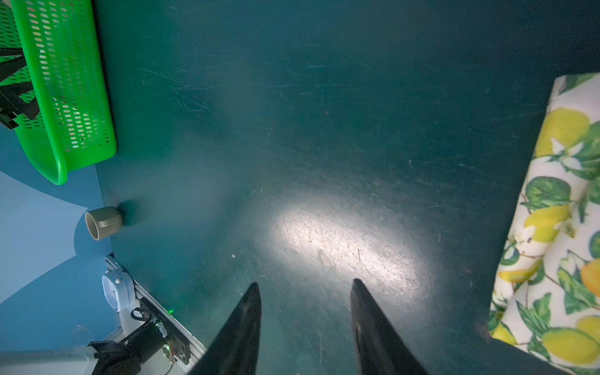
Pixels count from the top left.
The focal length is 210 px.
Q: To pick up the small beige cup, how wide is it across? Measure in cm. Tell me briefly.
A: I'd say 8.3 cm.
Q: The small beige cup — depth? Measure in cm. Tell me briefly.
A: I'd estimate 47.5 cm.
